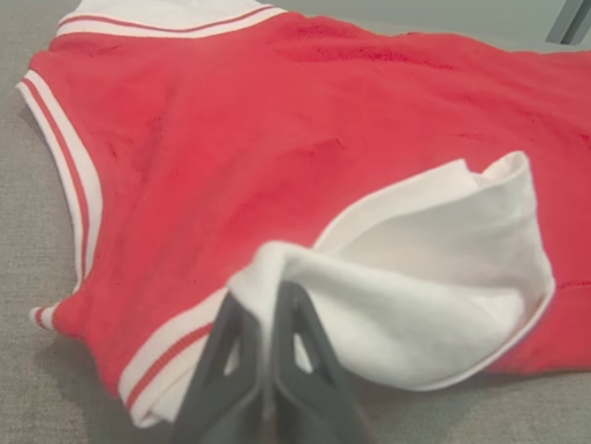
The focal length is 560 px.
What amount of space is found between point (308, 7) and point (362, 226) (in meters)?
0.68

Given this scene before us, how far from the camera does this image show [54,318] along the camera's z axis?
18.8cm

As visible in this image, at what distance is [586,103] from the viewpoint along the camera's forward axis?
389 mm

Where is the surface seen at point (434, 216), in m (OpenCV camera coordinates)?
(0.036, -0.001, 0.149)

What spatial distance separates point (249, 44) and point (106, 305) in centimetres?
22.0

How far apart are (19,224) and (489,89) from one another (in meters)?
0.29

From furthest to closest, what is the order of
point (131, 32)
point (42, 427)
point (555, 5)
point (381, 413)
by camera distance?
point (555, 5), point (131, 32), point (381, 413), point (42, 427)

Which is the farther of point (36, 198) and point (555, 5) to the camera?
point (555, 5)

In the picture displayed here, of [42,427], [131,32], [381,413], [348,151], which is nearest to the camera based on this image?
[42,427]

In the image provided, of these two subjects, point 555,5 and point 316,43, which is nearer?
point 316,43

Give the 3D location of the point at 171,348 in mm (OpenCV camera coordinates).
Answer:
(-34, 34, 150)

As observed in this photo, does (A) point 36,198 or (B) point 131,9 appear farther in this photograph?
(B) point 131,9

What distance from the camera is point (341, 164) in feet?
0.92

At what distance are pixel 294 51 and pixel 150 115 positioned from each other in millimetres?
117

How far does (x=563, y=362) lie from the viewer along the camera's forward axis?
231 millimetres

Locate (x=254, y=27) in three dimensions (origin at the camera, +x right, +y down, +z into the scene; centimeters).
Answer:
(-2.7, -12.5, 37.3)

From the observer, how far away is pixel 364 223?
0.15 meters

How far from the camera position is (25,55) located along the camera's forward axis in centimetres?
32.4

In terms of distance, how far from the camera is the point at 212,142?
0.884 feet

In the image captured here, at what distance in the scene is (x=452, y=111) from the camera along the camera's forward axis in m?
0.34

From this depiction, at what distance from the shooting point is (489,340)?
0.15 meters

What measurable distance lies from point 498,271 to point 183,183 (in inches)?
5.45

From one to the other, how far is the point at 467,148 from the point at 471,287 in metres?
0.17
